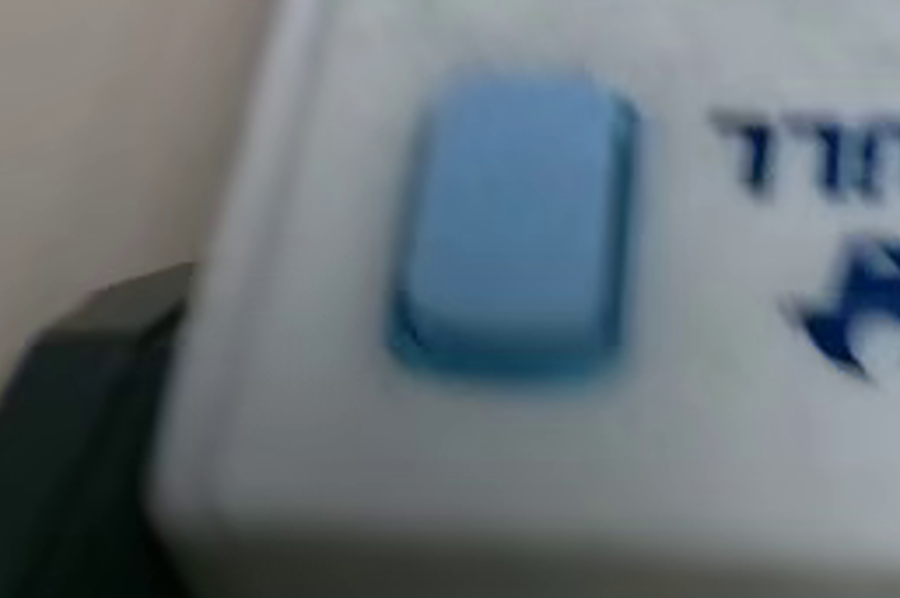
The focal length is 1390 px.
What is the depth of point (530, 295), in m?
0.070
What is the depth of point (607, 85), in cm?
7.8
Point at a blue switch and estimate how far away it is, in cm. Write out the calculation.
Position in the image: (509, 264)
Opposite edges: (412, 218), (625, 233)
Size in pixels = sqrt((625 - 412)^2 + (233 - 218)^2) = 214 px
Actual size ≈ 1.1 cm
Distance = focal length * actual size / size in pixels = 1390 * 1.1 / 214 = 7.1 cm
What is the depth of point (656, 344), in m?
0.070
